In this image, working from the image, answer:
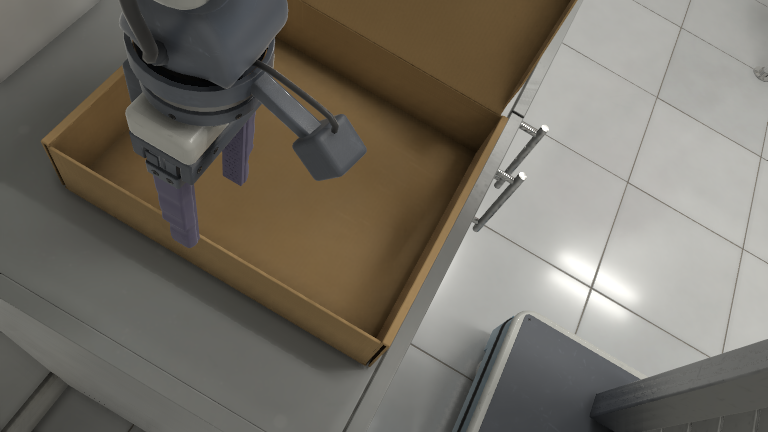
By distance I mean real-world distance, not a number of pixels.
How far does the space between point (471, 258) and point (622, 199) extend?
0.555m

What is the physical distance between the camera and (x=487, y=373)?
1.256 metres

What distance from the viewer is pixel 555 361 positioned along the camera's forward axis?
1.260 meters

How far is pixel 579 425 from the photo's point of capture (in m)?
1.210

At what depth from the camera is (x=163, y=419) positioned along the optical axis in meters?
0.732

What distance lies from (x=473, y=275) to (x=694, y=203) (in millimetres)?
812

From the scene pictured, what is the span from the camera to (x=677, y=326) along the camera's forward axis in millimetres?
1635

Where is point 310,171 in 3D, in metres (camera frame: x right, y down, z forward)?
(-0.037, -0.022, 0.298)

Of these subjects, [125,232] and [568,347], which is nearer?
[125,232]

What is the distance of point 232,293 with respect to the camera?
575 mm

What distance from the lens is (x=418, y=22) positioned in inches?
24.64

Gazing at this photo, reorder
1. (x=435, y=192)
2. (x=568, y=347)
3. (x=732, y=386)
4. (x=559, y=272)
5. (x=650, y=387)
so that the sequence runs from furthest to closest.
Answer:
(x=559, y=272) → (x=568, y=347) → (x=650, y=387) → (x=732, y=386) → (x=435, y=192)

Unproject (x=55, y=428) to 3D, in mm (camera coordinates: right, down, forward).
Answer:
(-655, 423, 1185)

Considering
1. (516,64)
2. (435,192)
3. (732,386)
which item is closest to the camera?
(516,64)

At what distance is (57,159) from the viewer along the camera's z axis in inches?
20.73

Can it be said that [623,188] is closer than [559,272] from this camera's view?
No

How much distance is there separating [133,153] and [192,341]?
20.8 cm

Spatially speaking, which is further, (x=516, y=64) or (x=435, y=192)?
(x=435, y=192)

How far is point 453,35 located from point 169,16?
426 mm

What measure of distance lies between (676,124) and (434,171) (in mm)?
1609

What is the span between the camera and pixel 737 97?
2119mm

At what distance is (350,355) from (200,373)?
0.138m

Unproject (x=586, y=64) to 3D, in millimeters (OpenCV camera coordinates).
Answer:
(685, -512, 2011)
